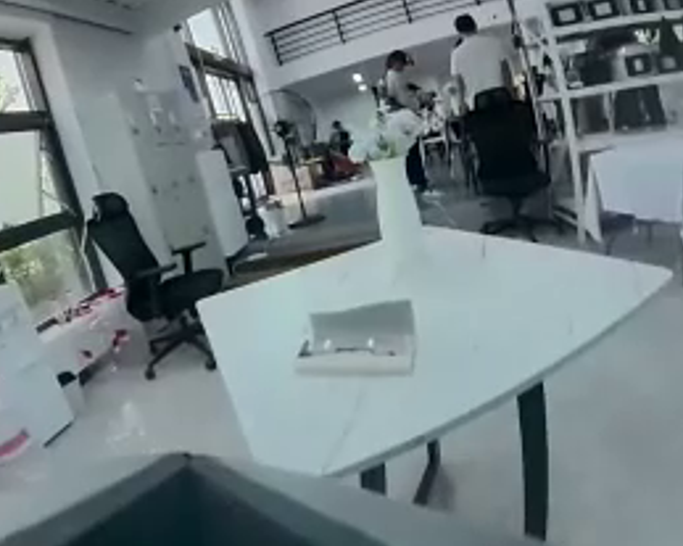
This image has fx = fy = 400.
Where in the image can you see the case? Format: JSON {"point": [365, 341]}
